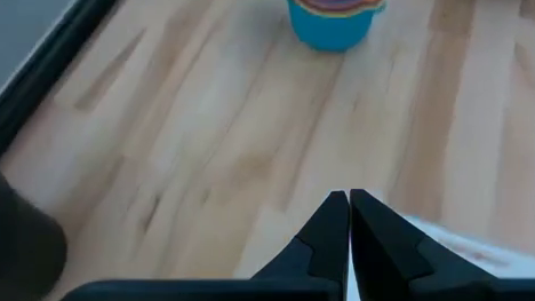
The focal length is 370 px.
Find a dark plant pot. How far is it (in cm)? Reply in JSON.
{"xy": [4, 237], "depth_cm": 20.4}
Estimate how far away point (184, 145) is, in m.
0.320
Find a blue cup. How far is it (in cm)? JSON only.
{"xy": [330, 34], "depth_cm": 33.3}
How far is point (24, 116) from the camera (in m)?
0.322
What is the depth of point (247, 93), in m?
0.344
